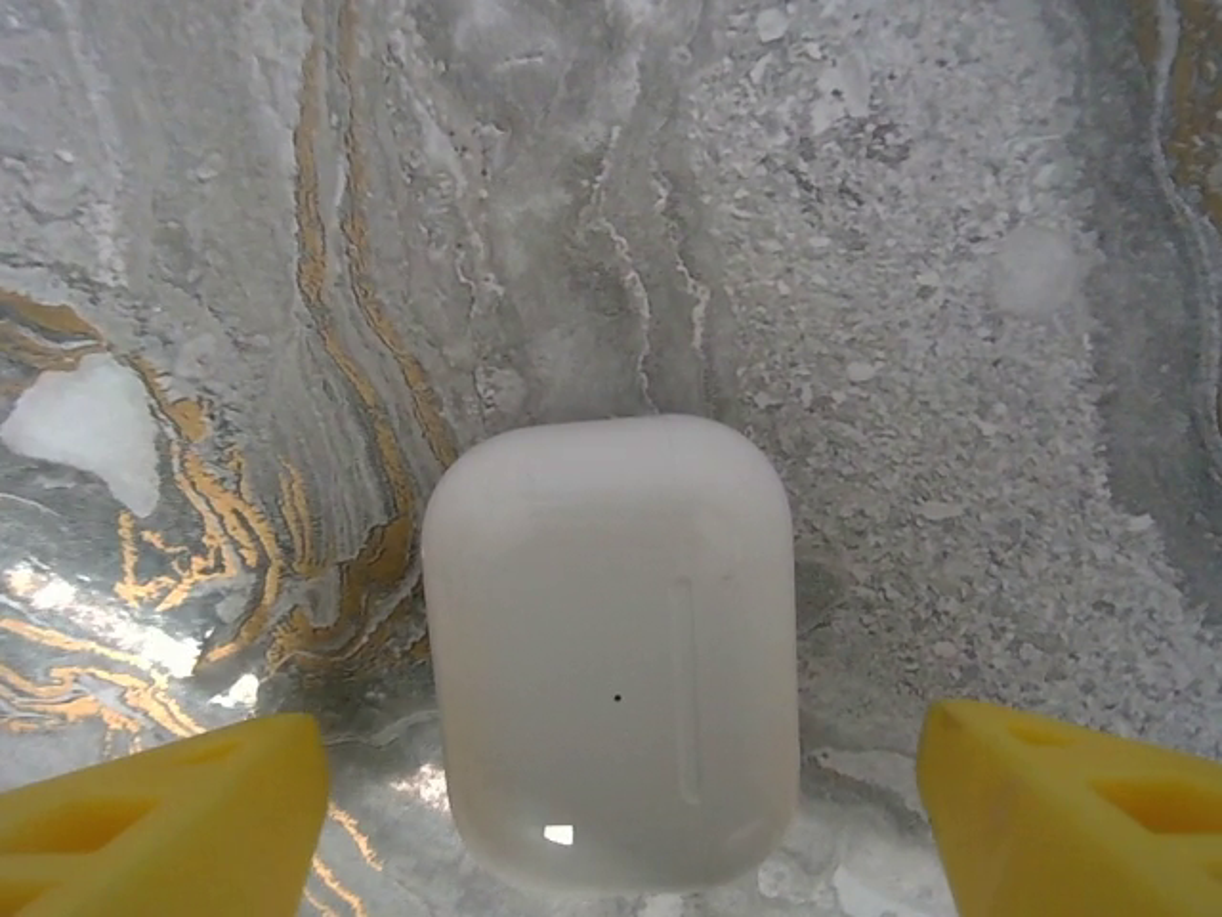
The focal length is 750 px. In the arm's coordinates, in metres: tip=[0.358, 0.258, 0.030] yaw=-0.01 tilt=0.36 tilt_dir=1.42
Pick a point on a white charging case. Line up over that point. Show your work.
White charging case: at (608, 558)
Going straight down, the gripper lands at: (622, 741)
Error right in the picture ~ -0.002 m
Error up in the picture ~ 0.025 m
Picture right, in the arm's axes = (cos(yaw), sin(yaw)) = (cos(-0.01), sin(-0.01)) = (1.000, -0.010)
Picture up, in the arm's axes = (-sin(yaw), cos(yaw)) = (0.010, 1.000)
Move = error right * picture right + error up * picture up = -0.002 * (1.000, -0.010) + 0.025 * (0.010, 1.000) = (-0.002, 0.025) m
Target = tip + move = (0.358, 0.258) + (-0.002, 0.025) = (0.356, 0.283) m
Length of the move = sqrt((-0.002)**2 + 0.025**2) = 0.025 m
Lined up already (within 0.02 m)? 0.025 >= 0.02, so no
